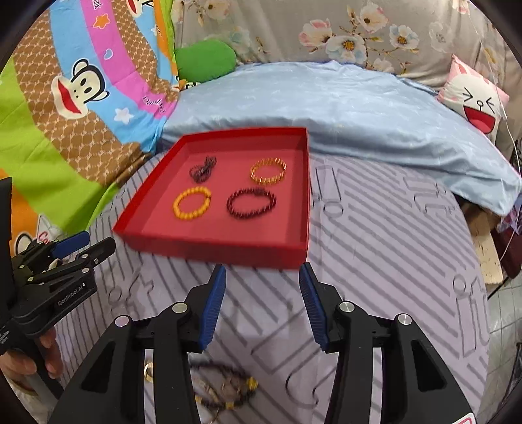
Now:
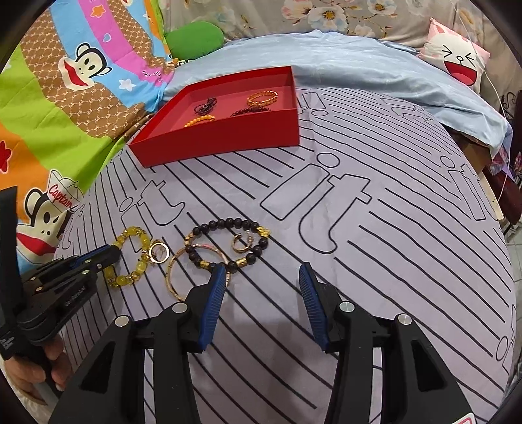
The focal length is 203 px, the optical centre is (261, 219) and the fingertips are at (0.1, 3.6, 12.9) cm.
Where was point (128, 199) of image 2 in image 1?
[117, 289]
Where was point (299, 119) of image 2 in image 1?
[308, 220]
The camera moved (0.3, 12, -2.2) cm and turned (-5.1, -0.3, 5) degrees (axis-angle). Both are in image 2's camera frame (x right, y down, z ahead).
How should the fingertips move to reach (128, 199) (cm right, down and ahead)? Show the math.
Match in image 1: (117, 289)
Lens distortion: too large to triangulate
Estimated depth ≈ 23.9 cm
Right of the camera ≈ -18.7 cm
Down from the camera ≈ -2.9 cm
Offset = (right, down, depth) − fingertips = (-18.7, -2.9, 23.9) − (0.1, 3.6, 12.9) = (-18.8, -6.5, 11.0) cm
Is that point where the fingertips would close? no
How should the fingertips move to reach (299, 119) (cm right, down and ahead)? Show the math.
Match in image 1: (308, 220)
Lens distortion: too large to triangulate
Estimated depth ≈ 26.6 cm
Right of the camera ≈ 5.5 cm
Down from the camera ≈ -14.6 cm
Offset = (right, down, depth) − fingertips = (5.5, -14.6, 26.6) − (0.1, 3.6, 12.9) = (5.4, -18.2, 13.7) cm
Is that point where the fingertips would close? no
